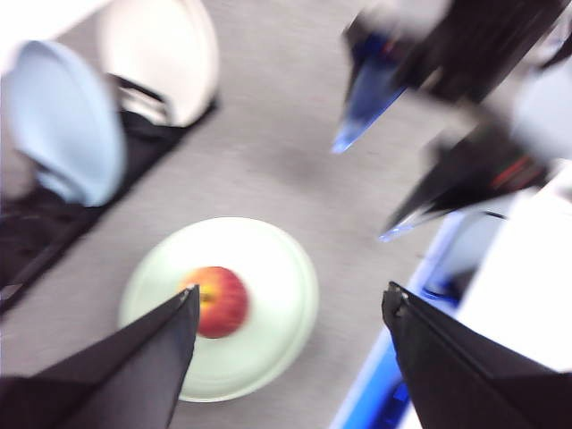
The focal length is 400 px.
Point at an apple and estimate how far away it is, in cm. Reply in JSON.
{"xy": [223, 295], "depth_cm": 40.5}
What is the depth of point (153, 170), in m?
0.566
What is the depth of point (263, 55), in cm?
68.2
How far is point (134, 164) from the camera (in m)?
0.551
